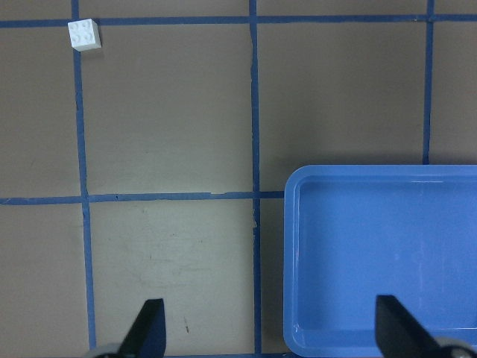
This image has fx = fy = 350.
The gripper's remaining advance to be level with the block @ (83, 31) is 30.8 centimeters.
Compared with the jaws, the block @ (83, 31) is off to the left.
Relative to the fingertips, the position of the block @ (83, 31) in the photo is higher.
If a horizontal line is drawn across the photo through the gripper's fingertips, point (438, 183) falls above it.
